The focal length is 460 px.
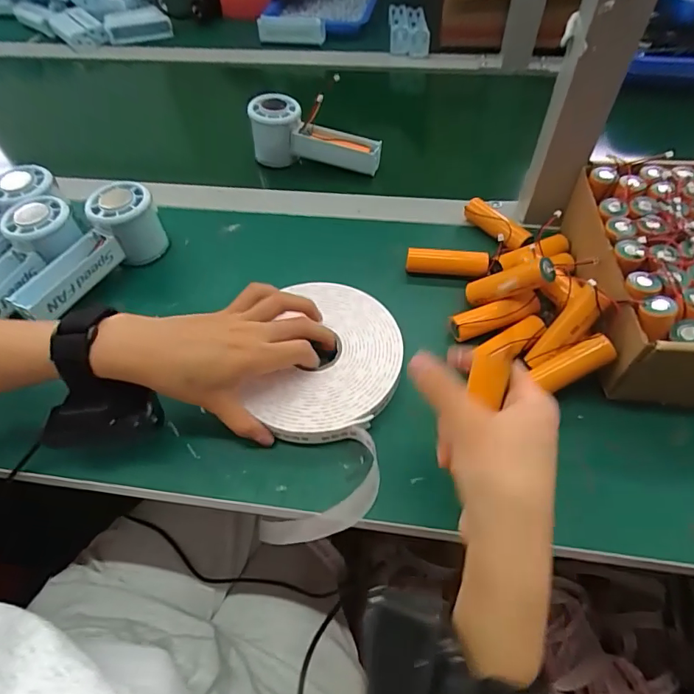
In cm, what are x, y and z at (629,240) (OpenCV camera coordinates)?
(20.7, -7.8, 33.5)

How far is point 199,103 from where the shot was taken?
3.099 feet

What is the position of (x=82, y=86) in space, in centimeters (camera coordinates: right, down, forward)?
(-56.5, -55.7, 98.1)

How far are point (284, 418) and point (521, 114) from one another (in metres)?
0.631

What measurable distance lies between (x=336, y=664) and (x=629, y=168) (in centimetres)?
51.4

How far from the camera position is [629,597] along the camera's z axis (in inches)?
24.25

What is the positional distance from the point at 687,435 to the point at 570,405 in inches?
3.20

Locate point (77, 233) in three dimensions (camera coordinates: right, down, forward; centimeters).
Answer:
(-25.3, -10.6, 43.0)

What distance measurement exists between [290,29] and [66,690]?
0.803 m

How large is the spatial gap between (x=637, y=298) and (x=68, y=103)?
3.924 ft

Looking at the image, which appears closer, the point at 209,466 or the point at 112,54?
the point at 209,466

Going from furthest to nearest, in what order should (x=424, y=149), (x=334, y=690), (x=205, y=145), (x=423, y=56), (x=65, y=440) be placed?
1. (x=205, y=145)
2. (x=424, y=149)
3. (x=423, y=56)
4. (x=334, y=690)
5. (x=65, y=440)

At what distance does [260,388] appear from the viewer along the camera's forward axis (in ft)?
1.099

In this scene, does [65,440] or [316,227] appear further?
[316,227]

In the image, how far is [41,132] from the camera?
3.583ft

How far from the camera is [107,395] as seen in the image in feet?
0.983

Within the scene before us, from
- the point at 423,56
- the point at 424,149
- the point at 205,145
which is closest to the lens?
the point at 423,56

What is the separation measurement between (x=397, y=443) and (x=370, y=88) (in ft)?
1.971

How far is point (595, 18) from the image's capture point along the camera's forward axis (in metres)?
0.307

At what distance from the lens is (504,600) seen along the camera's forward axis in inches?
7.99

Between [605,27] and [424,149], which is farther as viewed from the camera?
[424,149]

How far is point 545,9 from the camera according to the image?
588mm

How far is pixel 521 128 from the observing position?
0.718 m
